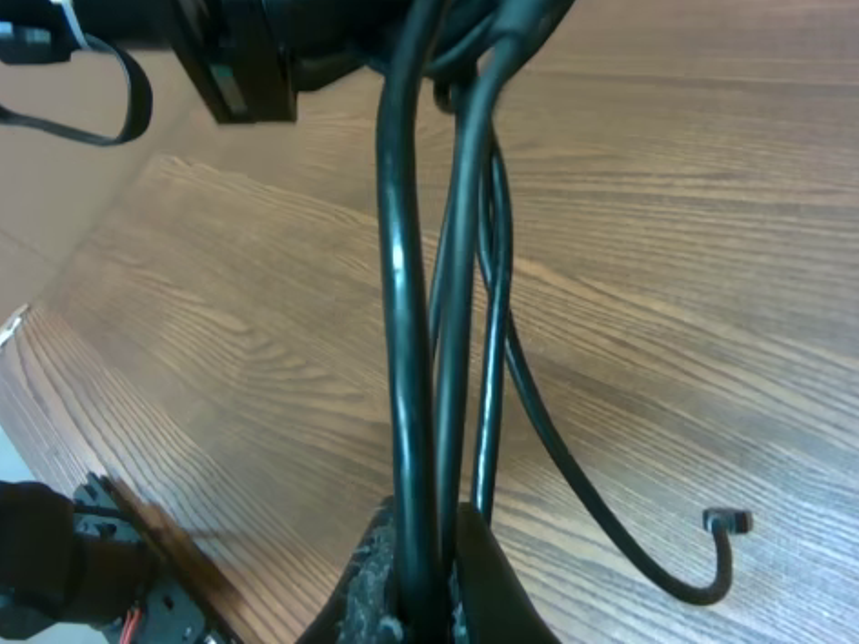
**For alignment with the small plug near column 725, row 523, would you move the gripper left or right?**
Right

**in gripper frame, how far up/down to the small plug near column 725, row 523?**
Down by 181 mm

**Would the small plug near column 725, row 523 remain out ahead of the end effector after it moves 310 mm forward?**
No

